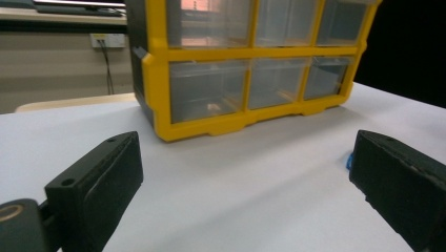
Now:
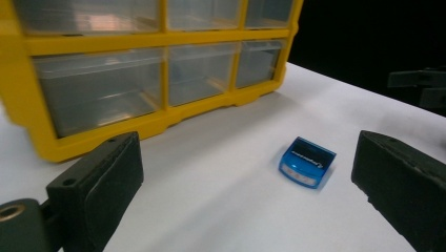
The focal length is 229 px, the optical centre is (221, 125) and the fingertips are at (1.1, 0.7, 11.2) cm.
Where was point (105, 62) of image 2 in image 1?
[210, 68]
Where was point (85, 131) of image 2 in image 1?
[187, 121]
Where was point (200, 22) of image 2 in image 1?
[275, 42]
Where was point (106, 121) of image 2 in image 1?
[200, 115]
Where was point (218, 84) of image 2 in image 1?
[287, 95]
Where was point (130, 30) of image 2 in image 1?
[227, 46]
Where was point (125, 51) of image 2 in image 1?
[223, 61]
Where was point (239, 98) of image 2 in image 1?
[306, 107]
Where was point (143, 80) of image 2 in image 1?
[225, 88]
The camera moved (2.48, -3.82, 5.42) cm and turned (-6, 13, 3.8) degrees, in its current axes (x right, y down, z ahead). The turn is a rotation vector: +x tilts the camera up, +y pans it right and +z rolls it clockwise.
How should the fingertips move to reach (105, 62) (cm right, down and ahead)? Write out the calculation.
Same point in image 1: (210, 68)
Lens distortion: small
Without the rotation = (210, 68) rotated by (6, -13, -3.8) degrees = (150, 41)
Disparity in x = 150 - 105 = 45 px
Pixels from centre = 150 - 221 = -71 px
Depth = (focal length * move right - pixels from centre * move ahead) / disparity = (229 * 2.48 - (-71) * 5.42) / 45 = (567.92 - (-384.82)) / 45 = 952.74 / 45 = 21.2 cm
Right of the camera: about -10.9 cm
Down from the camera: about -5.9 cm
From the fingertips = (right, down, depth) - fingertips = (-10.9, -5.9, 21.2) - (1.1, 0.7, 11.2) = (-12.0, -6.6, 10.0) cm
Is that point where the fingertips would close? no
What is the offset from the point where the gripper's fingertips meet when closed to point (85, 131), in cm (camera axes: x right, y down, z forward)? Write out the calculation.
Same point in image 1: (187, 121)
Lens distortion: small
Without the rotation = (187, 121) rotated by (6, -13, -3.8) degrees = (130, 100)
Disparity in x = 130 - 85 = 45 px
Pixels from centre = 130 - 221 = -91 px
Depth = (focal length * move right - pixels from centre * move ahead) / disparity = (229 * 2.48 - (-91) * 5.42) / 45 = (567.92 - (-493.22)) / 45 = 1061.14 / 45 = 23.6 cm
Right of the camera: about -14.2 cm
Down from the camera: about 0.6 cm
From the fingertips = (right, down, depth) - fingertips = (-14.2, 0.6, 23.6) - (1.1, 0.7, 11.2) = (-15.3, -0.1, 12.4) cm
Is that point where the fingertips would close? no
